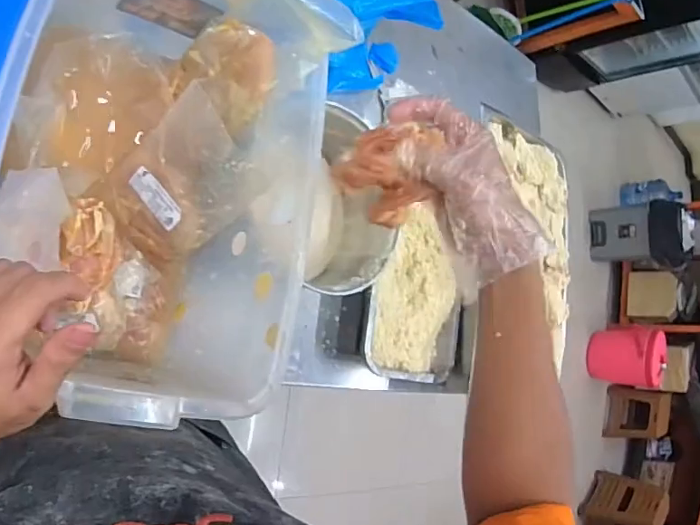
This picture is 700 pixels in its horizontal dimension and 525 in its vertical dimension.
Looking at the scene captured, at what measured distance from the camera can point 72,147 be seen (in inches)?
21.23

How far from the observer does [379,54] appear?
89.0 centimetres

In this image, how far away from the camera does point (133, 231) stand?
1.876 ft

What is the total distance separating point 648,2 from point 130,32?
2.262 meters

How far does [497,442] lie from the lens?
42.7cm

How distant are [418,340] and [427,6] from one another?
0.504 metres

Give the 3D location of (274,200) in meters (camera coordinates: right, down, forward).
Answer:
(-0.071, -0.059, 0.526)

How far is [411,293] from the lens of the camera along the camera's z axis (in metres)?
0.875

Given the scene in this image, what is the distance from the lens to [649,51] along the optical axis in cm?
242.3

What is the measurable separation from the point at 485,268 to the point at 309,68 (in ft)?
0.830

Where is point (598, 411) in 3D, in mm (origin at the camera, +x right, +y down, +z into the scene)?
(1511, 831, 3000)

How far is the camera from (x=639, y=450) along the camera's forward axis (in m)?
3.283

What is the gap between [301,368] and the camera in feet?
2.514

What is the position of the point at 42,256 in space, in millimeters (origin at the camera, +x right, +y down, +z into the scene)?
(-233, -6, 382)

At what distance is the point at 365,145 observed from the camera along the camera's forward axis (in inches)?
17.17
